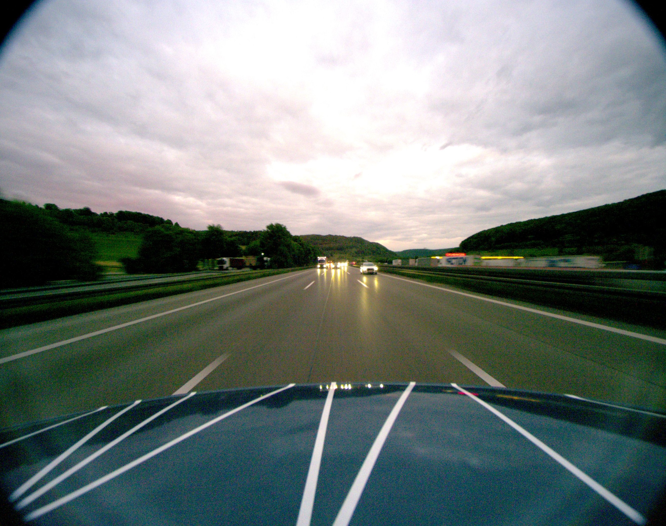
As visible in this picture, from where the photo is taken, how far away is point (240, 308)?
915 cm

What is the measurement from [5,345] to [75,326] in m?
1.55

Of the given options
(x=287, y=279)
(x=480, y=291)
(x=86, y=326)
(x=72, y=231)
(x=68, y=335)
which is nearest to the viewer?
(x=68, y=335)

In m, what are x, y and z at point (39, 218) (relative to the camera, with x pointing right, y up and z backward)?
(-35.45, 5.61, -28.13)

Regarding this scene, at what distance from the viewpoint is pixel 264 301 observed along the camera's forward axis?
10.6m

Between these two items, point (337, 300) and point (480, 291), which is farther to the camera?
point (480, 291)

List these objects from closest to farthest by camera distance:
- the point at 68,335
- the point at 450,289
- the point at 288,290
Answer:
the point at 68,335 < the point at 450,289 < the point at 288,290

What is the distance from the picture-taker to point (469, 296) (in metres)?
10.4

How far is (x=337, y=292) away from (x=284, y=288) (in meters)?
4.93

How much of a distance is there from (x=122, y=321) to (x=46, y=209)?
3792 centimetres

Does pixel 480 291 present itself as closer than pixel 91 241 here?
Yes

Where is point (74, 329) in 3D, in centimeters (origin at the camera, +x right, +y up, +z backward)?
(-741, -181, -667)

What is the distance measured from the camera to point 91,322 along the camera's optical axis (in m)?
7.37

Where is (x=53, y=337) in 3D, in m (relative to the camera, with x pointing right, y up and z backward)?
(-7.11, -1.82, -5.91)

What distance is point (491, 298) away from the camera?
9.91m

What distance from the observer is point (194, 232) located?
223 ft

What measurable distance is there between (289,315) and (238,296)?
6086 millimetres

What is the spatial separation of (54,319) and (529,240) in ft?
180

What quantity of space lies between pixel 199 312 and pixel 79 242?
167ft

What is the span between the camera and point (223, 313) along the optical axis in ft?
27.3

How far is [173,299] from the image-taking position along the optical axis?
12.0 metres

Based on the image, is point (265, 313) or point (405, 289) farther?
point (405, 289)

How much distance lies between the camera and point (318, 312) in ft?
25.8
